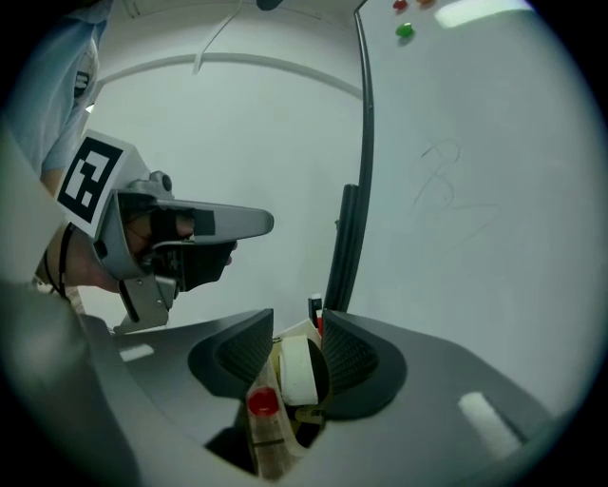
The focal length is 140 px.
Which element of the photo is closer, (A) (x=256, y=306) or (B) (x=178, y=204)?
(B) (x=178, y=204)

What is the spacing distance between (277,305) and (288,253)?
1.063 feet

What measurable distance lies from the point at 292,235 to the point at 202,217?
0.681 m

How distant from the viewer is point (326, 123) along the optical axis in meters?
0.730

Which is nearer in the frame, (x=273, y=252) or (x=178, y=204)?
(x=178, y=204)

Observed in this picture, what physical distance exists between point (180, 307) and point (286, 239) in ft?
2.451

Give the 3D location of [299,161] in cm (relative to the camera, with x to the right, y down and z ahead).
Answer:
(-2.3, -43.9, 72.4)

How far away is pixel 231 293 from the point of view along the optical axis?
70.9cm

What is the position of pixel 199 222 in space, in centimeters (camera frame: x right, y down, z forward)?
(-7.6, -1.4, 9.0)

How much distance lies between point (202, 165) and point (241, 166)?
0.669ft

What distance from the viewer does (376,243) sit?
0.461 ft

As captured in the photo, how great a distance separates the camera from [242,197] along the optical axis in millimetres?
671

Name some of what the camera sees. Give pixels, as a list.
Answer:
- red-capped marker (263, 402)
- eraser (297, 366)

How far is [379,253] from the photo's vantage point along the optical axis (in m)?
0.136

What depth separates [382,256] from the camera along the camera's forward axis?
133 mm

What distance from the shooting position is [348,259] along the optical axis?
6.74 inches

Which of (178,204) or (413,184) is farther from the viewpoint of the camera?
(413,184)

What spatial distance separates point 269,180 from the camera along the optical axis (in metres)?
0.695
